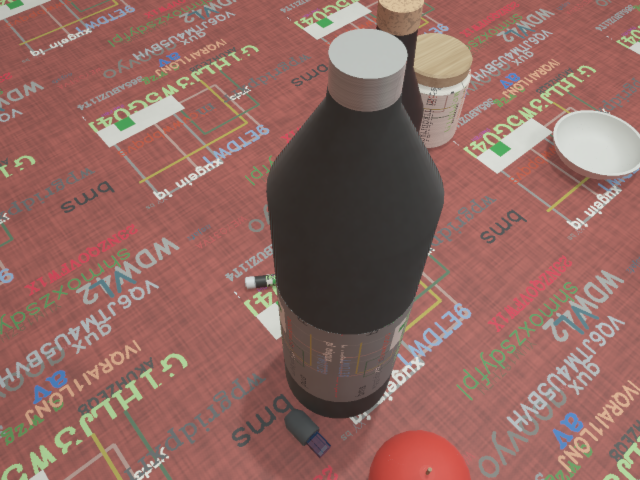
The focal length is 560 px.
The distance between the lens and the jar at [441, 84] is 53.8 cm.
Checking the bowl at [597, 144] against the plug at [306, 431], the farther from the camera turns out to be the bowl.
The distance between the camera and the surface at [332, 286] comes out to 27.6 cm.
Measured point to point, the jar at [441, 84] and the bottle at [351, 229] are 34.0 cm apart.
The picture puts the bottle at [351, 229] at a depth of 24.7 cm.
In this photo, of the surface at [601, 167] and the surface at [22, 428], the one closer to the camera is the surface at [22, 428].
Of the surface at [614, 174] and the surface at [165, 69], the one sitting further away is the surface at [165, 69].
